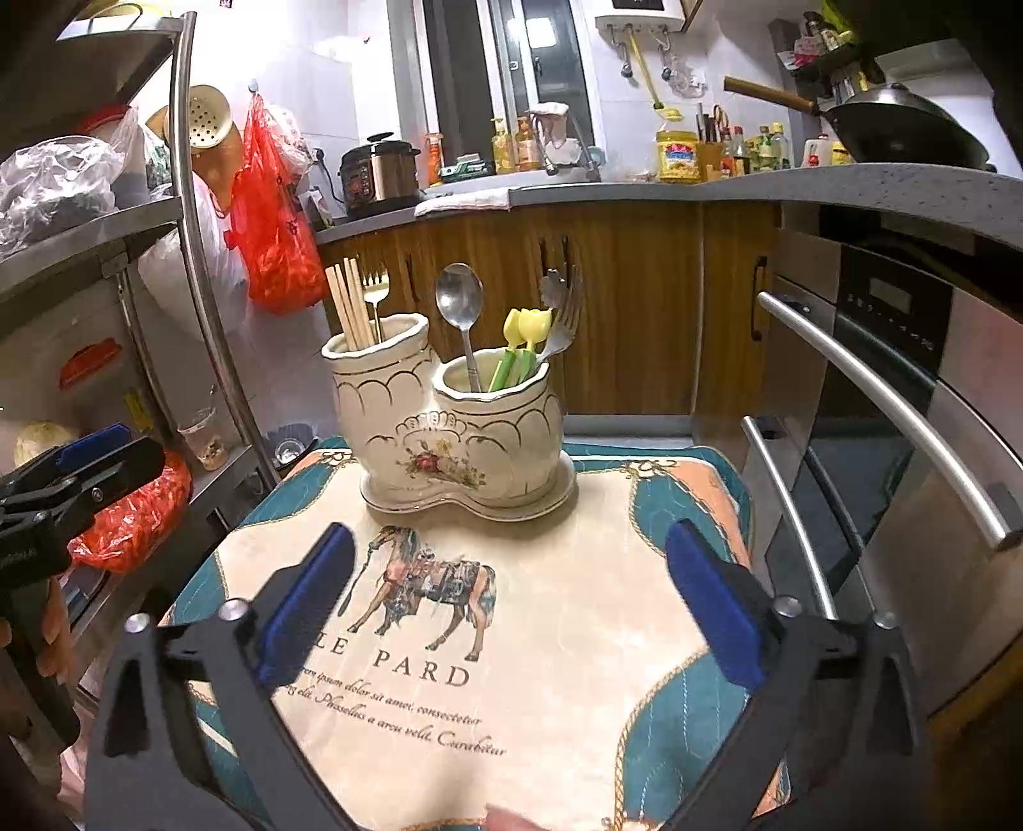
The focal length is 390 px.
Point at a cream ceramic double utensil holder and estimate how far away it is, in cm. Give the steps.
Pixel: (431, 442)
Opposite edges: (348, 444), (554, 394)
Apparent size = sqrt((554 - 348)^2 + (444 - 394)^2) = 212 px
True size ≈ 15.4 cm
Distance = focal length * true size / apparent size = 390 * 15.4 / 212 = 28.3 cm
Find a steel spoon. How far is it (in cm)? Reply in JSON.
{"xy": [460, 289], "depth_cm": 28.5}
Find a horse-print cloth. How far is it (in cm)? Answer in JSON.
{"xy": [534, 667], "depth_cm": 19.2}
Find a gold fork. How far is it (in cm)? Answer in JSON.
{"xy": [374, 284], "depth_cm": 30.7}
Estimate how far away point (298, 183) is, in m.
0.857
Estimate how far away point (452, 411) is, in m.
0.257
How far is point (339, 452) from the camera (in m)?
0.416
